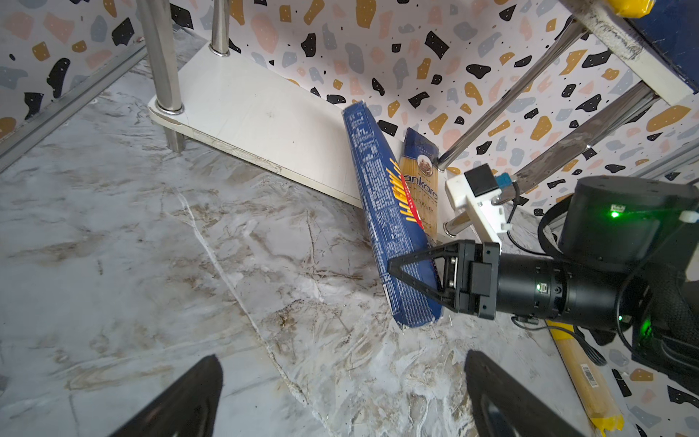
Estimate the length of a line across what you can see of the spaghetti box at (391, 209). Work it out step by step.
Actual size ≈ 26.8 cm
Edges: (367, 108), (419, 325)
Size in pixels = sqrt((419 - 367)^2 + (325 - 108)^2) = 223 px
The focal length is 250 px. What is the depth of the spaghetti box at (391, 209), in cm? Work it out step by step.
Depth = focal length * actual size / size in pixels = 250 * 26.8 / 223 = 30.0 cm
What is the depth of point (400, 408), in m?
0.325
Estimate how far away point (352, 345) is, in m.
0.336
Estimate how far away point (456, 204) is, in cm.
27.1
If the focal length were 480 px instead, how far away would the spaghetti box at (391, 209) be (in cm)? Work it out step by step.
Depth = focal length * actual size / size in pixels = 480 * 26.8 / 223 = 57.7 cm
